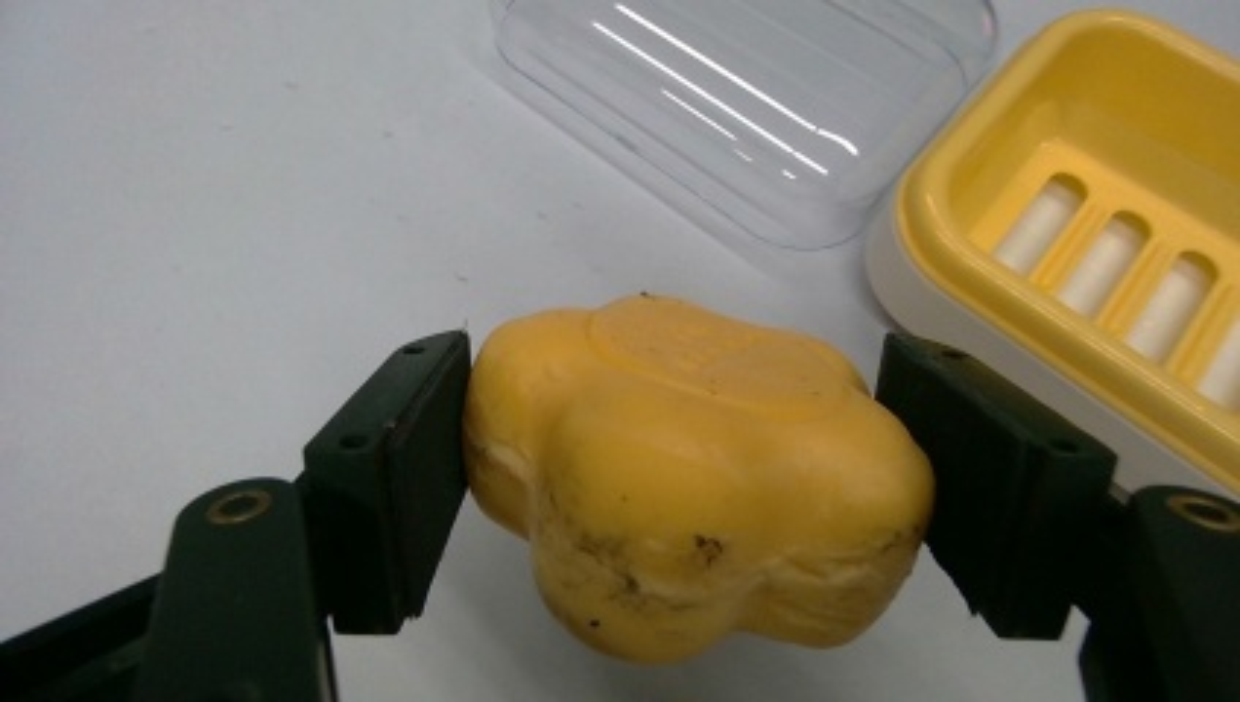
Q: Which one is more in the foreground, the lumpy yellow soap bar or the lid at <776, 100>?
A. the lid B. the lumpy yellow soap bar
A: B
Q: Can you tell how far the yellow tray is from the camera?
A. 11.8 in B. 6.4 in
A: B
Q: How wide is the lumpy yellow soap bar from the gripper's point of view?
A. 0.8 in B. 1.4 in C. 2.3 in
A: C
